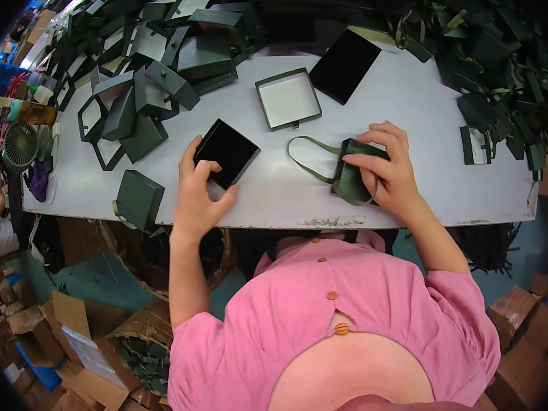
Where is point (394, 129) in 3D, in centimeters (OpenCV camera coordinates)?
(16.6, -10.6, 24.4)

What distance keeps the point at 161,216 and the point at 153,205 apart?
0.031 meters

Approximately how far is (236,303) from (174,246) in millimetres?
145

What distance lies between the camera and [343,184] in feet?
1.025

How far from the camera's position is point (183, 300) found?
1.078 feet

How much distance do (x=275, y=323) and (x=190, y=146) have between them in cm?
28.7

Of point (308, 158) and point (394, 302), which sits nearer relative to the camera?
point (394, 302)

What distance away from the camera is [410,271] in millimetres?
230

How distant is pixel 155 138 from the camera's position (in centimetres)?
32.6

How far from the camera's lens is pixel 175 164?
0.363 meters

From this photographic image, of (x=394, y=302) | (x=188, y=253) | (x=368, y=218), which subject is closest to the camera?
(x=394, y=302)

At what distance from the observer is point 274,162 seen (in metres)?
0.353

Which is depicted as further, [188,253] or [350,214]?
[350,214]

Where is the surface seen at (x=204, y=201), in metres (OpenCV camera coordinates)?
(-0.104, -0.007, 0.306)

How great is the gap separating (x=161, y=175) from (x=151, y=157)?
0.046 m

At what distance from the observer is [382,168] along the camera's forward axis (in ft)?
0.792

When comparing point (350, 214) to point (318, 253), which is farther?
point (350, 214)

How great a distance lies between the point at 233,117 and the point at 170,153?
140 mm

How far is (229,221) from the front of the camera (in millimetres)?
373

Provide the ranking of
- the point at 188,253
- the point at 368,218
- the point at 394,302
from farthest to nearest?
1. the point at 368,218
2. the point at 188,253
3. the point at 394,302

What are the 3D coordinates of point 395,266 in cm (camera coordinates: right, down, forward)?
(16.3, 8.1, 23.9)

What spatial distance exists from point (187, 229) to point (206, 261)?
73.2cm

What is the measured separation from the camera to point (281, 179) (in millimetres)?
356
